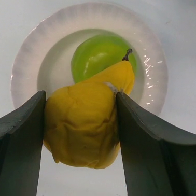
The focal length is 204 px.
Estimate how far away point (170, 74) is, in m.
0.320
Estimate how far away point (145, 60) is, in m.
0.276
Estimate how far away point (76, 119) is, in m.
0.119
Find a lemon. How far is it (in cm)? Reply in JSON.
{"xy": [81, 131], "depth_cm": 11.7}
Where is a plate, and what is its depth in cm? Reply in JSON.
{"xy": [26, 66], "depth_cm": 24.6}
